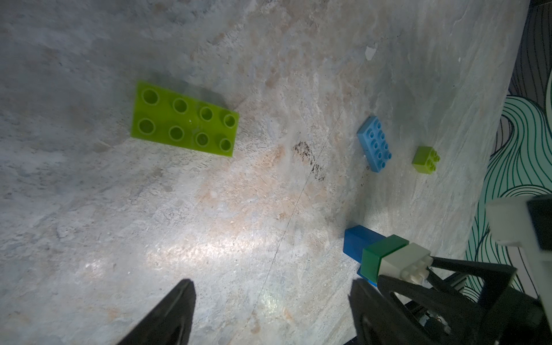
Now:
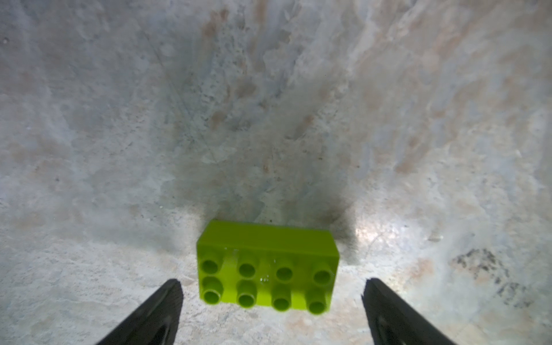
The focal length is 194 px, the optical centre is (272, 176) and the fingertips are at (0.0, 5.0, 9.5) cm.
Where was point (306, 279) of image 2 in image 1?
[220, 122]
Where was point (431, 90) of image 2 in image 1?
[279, 46]
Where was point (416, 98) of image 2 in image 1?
[273, 47]
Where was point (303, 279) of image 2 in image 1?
[218, 122]
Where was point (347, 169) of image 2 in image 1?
[242, 75]
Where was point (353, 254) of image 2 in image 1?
[245, 137]
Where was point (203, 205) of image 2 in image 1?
[134, 72]
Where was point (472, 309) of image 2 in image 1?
[303, 182]
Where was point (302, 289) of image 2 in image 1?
[215, 135]
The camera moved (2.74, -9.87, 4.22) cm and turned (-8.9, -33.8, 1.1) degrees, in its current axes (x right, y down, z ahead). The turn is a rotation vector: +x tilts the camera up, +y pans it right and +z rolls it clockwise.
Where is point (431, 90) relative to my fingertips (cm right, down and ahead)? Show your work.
In image 1: (279, 46)
Lens distortion: small, but non-square pixels can throw off triangulation
Estimated depth ~ 8.0 cm
Right of the camera ~ 6.6 cm
Down from the camera ~ -3.3 cm
From the fingertips = (right, down, depth) - fingertips = (6.6, -3.3, 8.0) - (0.0, 5.0, 9.5) = (6.6, -8.3, -1.5) cm
Would the fingertips close on that exact spot? no
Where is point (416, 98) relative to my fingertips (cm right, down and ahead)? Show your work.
In image 1: (273, 47)
Lens distortion: small, but non-square pixels can throw off triangulation
Estimated depth ~ 8.1 cm
Right of the camera ~ 6.0 cm
Down from the camera ~ -3.1 cm
From the fingertips = (right, down, depth) - fingertips = (6.0, -3.1, 8.1) - (0.0, 5.0, 9.5) = (6.0, -8.1, -1.4) cm
Would the fingertips close on that exact spot? no
